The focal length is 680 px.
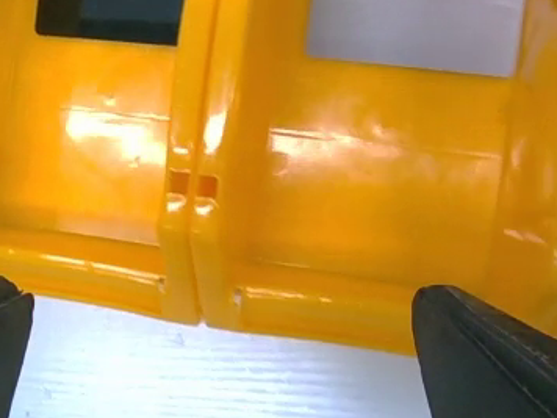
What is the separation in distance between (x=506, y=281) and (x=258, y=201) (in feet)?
0.341

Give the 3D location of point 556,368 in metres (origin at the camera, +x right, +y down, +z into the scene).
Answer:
(0.038, 0.022, 0.095)

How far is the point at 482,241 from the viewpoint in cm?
28.5

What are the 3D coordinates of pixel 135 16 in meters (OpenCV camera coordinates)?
(-0.064, -0.086, 0.298)

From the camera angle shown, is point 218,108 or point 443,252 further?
point 443,252

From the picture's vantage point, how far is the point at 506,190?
273mm

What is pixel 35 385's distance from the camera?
30.6 centimetres

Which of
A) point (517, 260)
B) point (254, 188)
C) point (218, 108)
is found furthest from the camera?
point (254, 188)

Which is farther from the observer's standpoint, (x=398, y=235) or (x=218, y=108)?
(x=398, y=235)

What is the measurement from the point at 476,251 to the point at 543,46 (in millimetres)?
86

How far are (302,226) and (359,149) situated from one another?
0.132 ft

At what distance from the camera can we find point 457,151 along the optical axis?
11.27 inches

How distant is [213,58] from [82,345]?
157 millimetres

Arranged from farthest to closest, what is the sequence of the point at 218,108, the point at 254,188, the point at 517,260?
the point at 254,188 → the point at 517,260 → the point at 218,108

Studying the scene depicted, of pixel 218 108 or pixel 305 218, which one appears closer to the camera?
pixel 218 108

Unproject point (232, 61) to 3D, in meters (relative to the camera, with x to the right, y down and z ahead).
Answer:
(-0.015, -0.047, 0.215)

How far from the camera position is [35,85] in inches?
11.96

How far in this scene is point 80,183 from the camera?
302 mm

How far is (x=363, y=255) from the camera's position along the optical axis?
0.952 ft

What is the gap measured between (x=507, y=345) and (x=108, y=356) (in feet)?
0.763

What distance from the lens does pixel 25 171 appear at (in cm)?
30.4

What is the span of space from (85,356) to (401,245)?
5.92 inches

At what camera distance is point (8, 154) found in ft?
0.985
